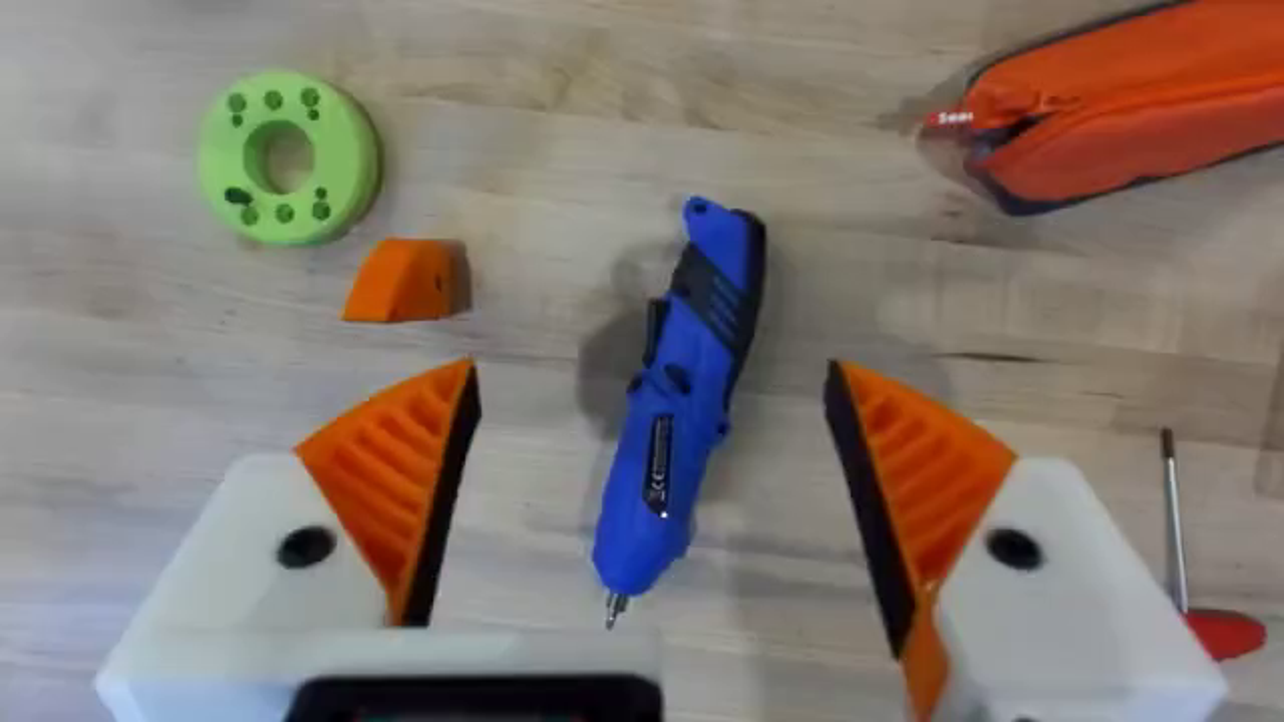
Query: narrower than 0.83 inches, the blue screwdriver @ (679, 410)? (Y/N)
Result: N.
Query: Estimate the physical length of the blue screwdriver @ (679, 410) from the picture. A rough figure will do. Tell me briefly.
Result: Probably 8 inches.
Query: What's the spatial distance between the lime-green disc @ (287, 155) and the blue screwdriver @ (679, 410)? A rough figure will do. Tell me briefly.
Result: That's roughly 10 inches.
